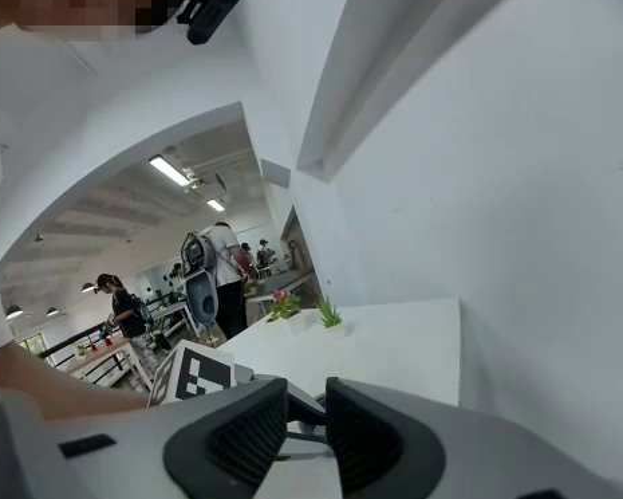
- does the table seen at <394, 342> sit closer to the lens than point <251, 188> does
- Yes
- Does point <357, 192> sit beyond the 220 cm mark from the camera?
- No
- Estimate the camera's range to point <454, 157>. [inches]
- 16.0 in
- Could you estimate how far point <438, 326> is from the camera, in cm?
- 40.9 cm
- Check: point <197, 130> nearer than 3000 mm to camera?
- Yes
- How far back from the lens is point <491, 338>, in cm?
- 39.3 cm
